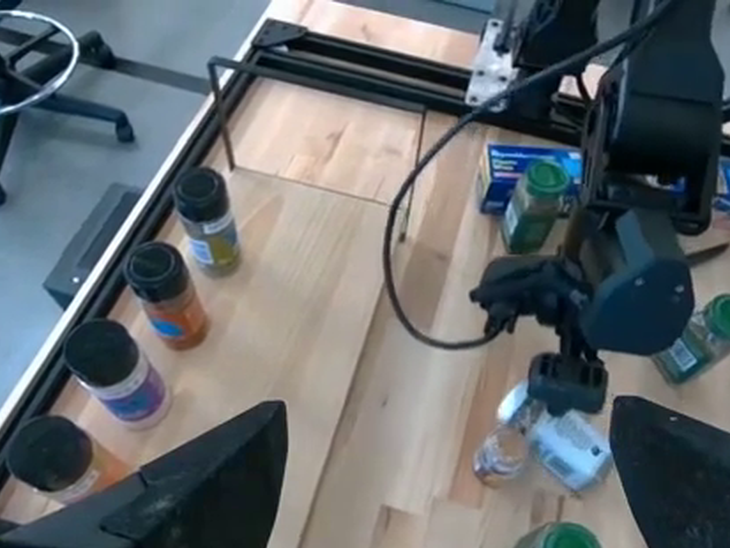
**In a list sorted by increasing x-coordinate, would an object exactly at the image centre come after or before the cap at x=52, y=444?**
after

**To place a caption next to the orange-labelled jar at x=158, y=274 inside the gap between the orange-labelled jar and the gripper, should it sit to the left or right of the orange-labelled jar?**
right

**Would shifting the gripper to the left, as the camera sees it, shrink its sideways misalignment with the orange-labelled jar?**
yes

